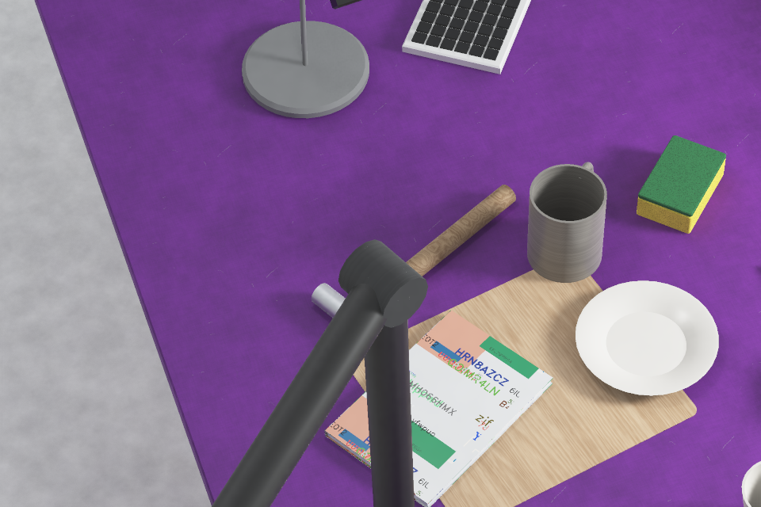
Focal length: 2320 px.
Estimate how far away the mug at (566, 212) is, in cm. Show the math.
Real size ≈ 13.8 cm
Edge pixels: (564, 282), (569, 164)
Size in pixels = √((569 − 564)² + (282 − 164)²) = 118 px
Depth = focal length × real size ÷ size in pixels = 2320 × 13.8 ÷ 118 = 271.3 cm
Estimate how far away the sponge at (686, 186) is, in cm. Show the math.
Real size ≈ 7.5 cm
Edge pixels: (653, 168), (708, 199)
Size in pixels = √((708 − 653)² + (199 − 168)²) = 63 px
Depth = focal length × real size ÷ size in pixels = 2320 × 7.5 ÷ 63 = 276.2 cm
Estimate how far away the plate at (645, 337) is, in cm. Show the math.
Real size ≈ 16.2 cm
Edge pixels: (575, 337), (718, 337)
Size in pixels = 718 − 575 = 143 px
Depth = focal length × real size ÷ size in pixels = 2320 × 16.2 ÷ 143 = 262.8 cm
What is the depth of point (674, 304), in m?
2.67
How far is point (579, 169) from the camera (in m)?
2.68
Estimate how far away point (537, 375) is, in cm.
261.3
